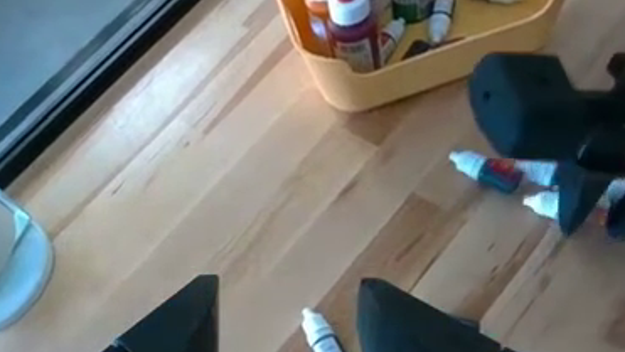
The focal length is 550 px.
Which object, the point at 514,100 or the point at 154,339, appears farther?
the point at 514,100

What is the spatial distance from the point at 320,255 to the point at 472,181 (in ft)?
0.394

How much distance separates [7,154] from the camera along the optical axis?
20.02 inches

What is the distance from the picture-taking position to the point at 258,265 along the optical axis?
1.319 ft

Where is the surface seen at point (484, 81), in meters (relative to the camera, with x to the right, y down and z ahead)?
(0.089, -0.049, 0.303)

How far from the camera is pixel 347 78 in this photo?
411 mm

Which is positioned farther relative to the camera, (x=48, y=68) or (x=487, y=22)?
(x=48, y=68)

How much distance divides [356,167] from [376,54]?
8.6 cm

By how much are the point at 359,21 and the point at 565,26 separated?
182mm

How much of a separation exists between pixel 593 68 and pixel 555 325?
0.206 metres

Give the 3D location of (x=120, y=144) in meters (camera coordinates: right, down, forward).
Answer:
(-0.184, -0.031, 0.505)

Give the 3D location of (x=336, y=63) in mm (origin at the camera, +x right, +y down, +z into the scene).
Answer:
(15, -79, 395)

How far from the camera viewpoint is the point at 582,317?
339 millimetres

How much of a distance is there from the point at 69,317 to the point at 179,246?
0.104 metres

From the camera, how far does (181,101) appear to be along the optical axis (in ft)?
1.700

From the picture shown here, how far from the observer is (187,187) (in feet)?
1.501

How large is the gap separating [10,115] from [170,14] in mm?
1815

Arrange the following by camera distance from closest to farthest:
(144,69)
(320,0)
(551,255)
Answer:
1. (551,255)
2. (320,0)
3. (144,69)

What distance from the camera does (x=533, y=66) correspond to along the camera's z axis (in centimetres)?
30.1

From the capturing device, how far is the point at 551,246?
0.367 meters

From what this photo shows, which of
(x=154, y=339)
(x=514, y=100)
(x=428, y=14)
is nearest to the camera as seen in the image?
(x=154, y=339)

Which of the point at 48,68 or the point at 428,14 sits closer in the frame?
the point at 428,14

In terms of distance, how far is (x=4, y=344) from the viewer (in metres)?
0.407
